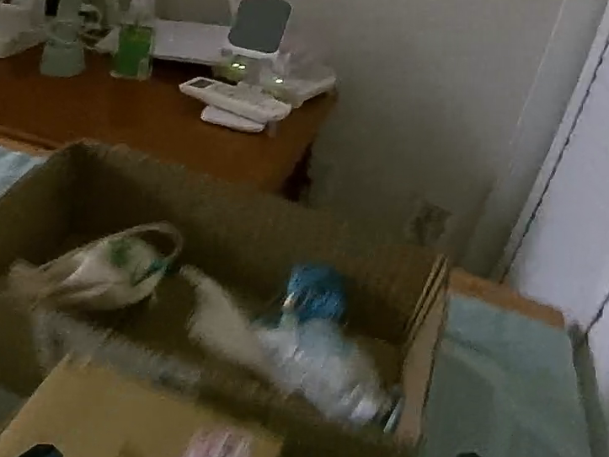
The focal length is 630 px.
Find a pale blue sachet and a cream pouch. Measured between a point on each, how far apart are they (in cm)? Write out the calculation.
Pale blue sachet: at (323, 357), depth ≈ 30.2 cm
Cream pouch: at (104, 273), depth ≈ 29.0 cm
Gap in the image plane ≈ 11.1 cm
Depth gap = 30.2 − 29.0 = 1.2 cm
Distance = √(gap in the image plane² + depth gap²) = √(11.1² + 1.2²) = 11.2 cm
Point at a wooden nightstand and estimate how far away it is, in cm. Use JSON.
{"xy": [121, 113], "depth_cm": 68.4}
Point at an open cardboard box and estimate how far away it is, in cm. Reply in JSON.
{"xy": [189, 206], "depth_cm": 35.3}
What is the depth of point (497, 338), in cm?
39.2
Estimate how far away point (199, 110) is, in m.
0.723
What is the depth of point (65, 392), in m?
0.226
